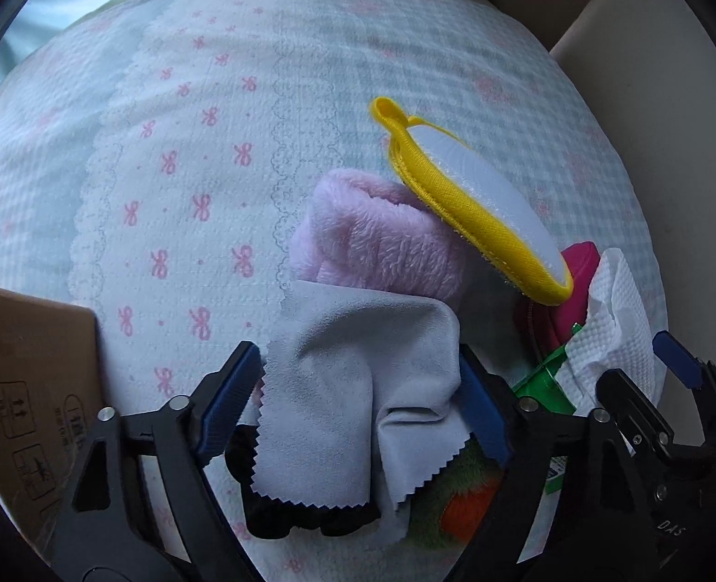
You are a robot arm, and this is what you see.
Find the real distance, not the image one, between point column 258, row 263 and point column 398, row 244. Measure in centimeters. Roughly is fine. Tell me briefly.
The distance is about 7 centimeters.

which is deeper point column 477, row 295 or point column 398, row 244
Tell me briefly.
Point column 477, row 295 is the farther one.

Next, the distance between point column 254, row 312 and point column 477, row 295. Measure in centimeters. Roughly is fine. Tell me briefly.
Somewhere around 12 centimeters.

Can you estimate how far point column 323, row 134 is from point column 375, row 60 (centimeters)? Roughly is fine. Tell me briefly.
Around 9 centimeters.

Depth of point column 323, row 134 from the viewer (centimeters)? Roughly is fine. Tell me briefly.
I'd say 14 centimeters.

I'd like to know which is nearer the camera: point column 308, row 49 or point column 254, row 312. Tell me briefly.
Point column 254, row 312 is nearer the lens.

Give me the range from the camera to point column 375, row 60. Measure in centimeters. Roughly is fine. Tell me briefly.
Its depth is about 16 centimeters.

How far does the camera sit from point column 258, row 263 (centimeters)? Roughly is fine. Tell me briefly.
Maybe 13 centimeters.

